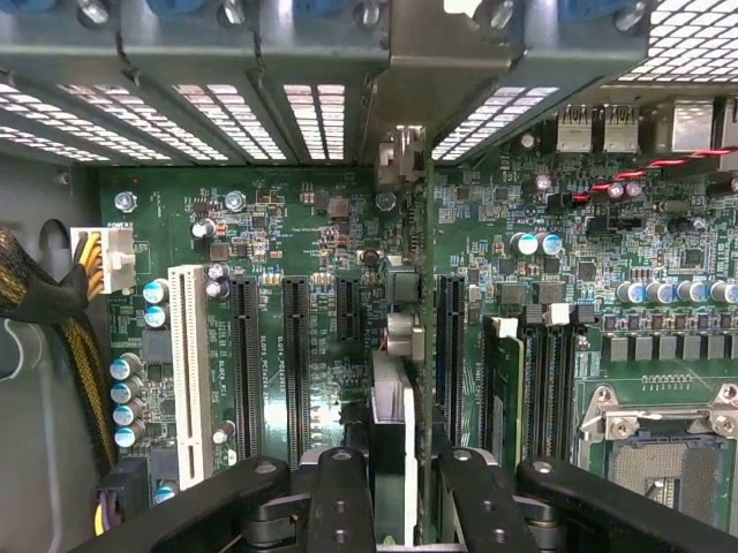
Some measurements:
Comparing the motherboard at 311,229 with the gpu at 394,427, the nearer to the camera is the gpu.
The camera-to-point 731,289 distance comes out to 0.184 meters.
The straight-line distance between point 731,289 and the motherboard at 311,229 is 0.173 meters.
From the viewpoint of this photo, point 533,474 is 0.099 meters away.
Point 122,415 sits 0.175 meters from the camera.
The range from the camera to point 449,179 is 0.181 meters.
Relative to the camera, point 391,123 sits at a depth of 0.115 meters.
